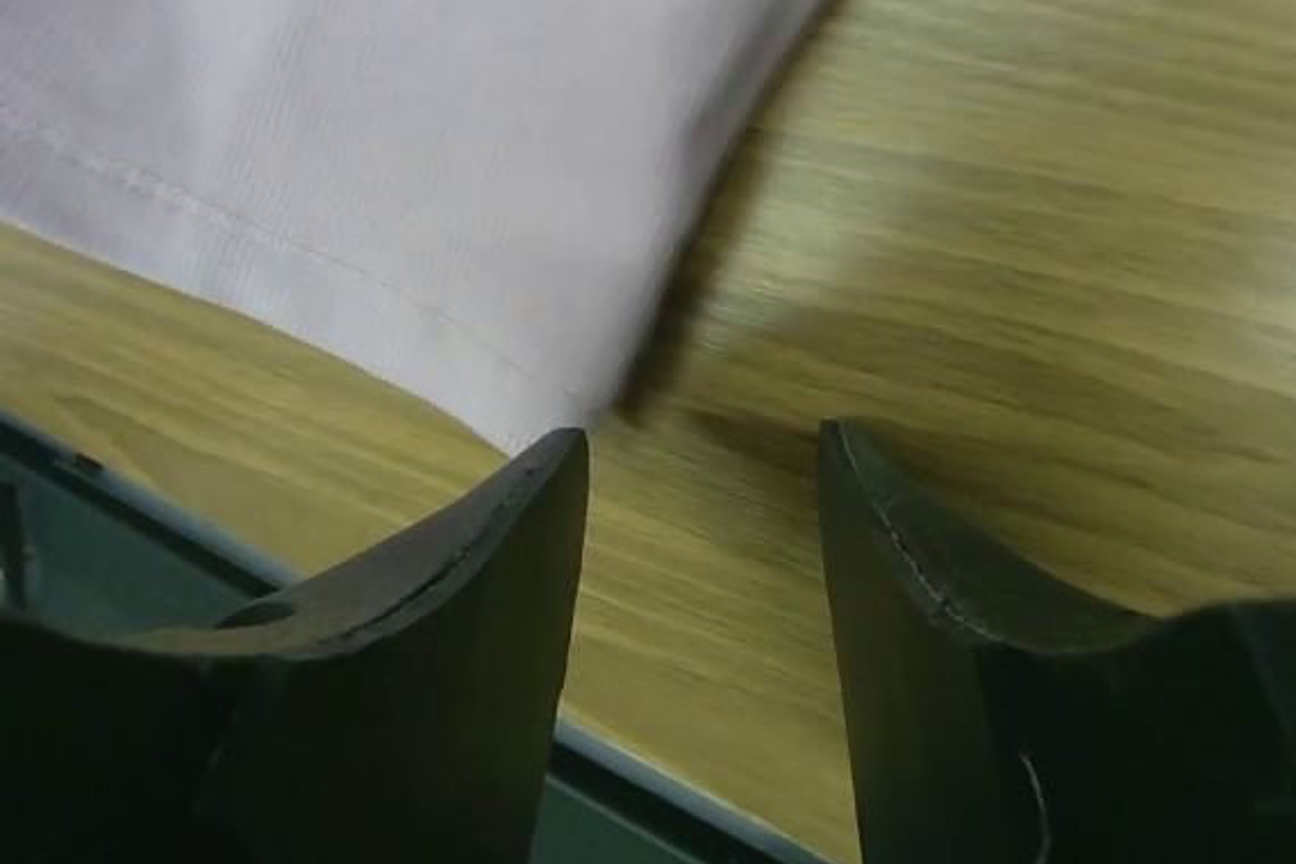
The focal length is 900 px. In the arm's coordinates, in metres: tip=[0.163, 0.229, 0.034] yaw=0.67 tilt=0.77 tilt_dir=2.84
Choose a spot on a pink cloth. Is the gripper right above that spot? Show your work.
Pink cloth: at (392, 69)
Going straight down, the gripper lands at: (737, 423)
Gap right in the image ≈ -0.065 m
Gap up in the image ≈ 0.062 m
Image right, in the arm's axes = (cos(yaw), sin(yaw)) = (cos(0.67), sin(0.67)) = (0.784, 0.621)
Image up, in the arm's axes = (-sin(yaw), cos(yaw)) = (-0.621, 0.784)
Move = gap right · image right + gap up · image up = -0.065 · (0.784, 0.621) + 0.062 · (-0.621, 0.784) = (-0.089, 0.008) m
Target = tip + move = (0.163, 0.229) + (-0.089, 0.008) = (0.074, 0.237) m
Distance to move = √((-0.089)² + 0.008²) = 0.089 m
Lined up (within 0.02 m)? 0.089 ≥ 0.02, so no
